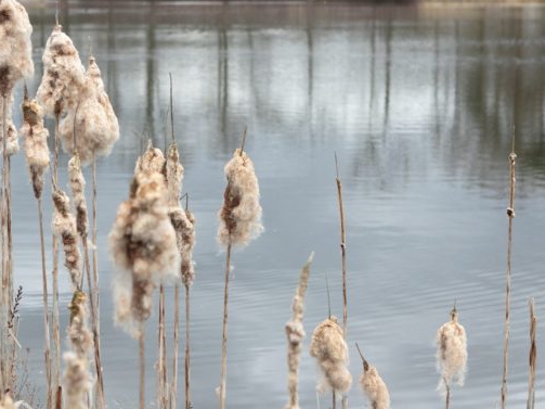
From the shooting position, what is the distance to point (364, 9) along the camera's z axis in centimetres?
3878

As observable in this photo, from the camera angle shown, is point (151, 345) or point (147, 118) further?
point (147, 118)

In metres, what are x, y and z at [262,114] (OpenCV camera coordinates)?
(-0.13, -1.15, 14.09)

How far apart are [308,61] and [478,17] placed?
50.7 feet

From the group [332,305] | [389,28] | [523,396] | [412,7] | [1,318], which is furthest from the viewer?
[412,7]

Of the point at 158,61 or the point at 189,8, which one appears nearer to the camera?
the point at 158,61

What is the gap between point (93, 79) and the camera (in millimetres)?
2630

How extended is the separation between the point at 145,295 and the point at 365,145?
1029 cm

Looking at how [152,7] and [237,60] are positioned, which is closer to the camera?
[237,60]

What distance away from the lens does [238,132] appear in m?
12.7

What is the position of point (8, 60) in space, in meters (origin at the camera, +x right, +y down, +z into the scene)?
(-0.54, -0.29, 2.21)

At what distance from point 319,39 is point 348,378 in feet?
74.1

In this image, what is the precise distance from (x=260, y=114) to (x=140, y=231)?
1240 centimetres

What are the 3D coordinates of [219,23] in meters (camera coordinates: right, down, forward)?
(-1.50, -5.13, 31.15)

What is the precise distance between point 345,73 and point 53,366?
51.7 ft

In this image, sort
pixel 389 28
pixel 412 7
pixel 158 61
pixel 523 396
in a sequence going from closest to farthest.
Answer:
pixel 523 396 < pixel 158 61 < pixel 389 28 < pixel 412 7

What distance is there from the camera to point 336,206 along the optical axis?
29.8 feet

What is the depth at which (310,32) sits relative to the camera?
27165 mm

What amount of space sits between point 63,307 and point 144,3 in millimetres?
38868

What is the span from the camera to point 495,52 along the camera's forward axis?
71.9 ft

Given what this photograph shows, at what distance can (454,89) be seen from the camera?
1657 cm

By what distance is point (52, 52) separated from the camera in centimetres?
256

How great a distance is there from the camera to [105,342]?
5.80 m
